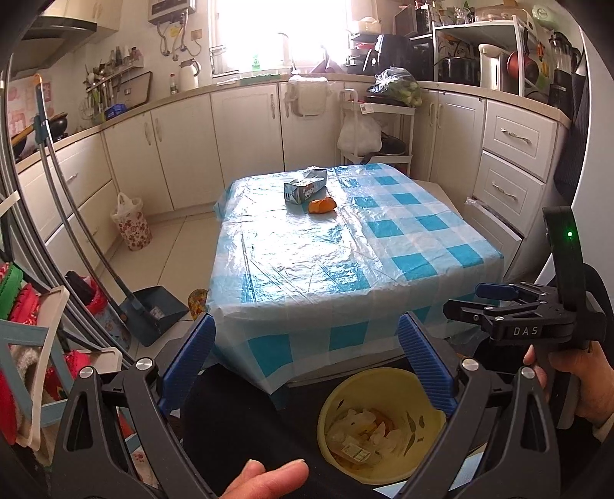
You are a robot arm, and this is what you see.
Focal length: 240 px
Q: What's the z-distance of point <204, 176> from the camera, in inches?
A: 50.1
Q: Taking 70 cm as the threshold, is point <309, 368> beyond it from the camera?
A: no
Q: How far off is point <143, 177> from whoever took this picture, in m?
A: 1.166
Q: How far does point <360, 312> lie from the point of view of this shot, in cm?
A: 29.6
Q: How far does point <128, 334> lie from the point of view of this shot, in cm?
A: 66.0
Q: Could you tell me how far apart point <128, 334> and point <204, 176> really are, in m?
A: 0.975
